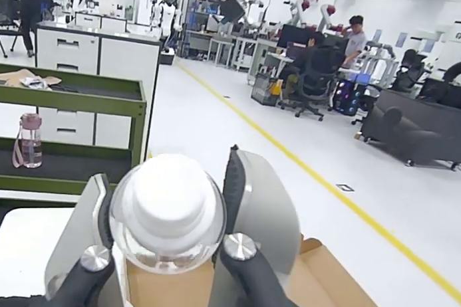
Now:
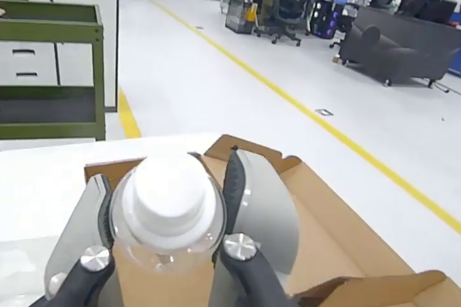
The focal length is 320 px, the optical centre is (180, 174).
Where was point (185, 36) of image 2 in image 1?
[213, 104]
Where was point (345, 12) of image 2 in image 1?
[367, 92]
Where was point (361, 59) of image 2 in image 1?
[383, 138]
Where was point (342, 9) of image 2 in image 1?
[364, 89]
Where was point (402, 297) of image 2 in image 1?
out of view
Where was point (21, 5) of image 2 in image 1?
[75, 76]
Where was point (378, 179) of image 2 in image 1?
[398, 259]
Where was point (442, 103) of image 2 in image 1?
out of view
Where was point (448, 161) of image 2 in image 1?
out of view
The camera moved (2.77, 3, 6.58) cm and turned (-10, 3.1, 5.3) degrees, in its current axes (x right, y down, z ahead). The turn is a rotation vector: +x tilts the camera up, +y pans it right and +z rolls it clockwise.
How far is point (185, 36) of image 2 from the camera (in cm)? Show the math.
Same point in image 1: (213, 104)
Lens distortion: small
With the camera's turn undone = (213, 104) rotated by (10, -3.1, -5.3) degrees = (187, 41)
Disparity in y = 41 - 36 = 5 px, too small to triangulate
Depth ≈ 360.0 cm
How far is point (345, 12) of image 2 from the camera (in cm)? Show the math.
Same point in image 1: (367, 92)
Lens distortion: too large to triangulate
Depth ≈ 407.7 cm
